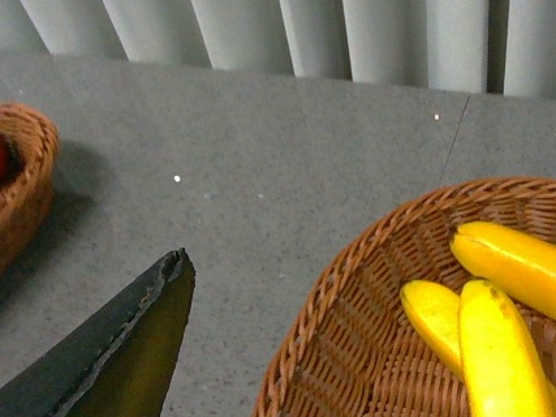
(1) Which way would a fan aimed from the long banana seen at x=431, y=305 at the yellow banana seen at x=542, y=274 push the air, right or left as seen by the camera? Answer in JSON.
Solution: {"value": "right"}
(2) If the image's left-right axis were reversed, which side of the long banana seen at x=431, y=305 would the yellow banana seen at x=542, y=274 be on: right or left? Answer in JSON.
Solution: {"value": "left"}
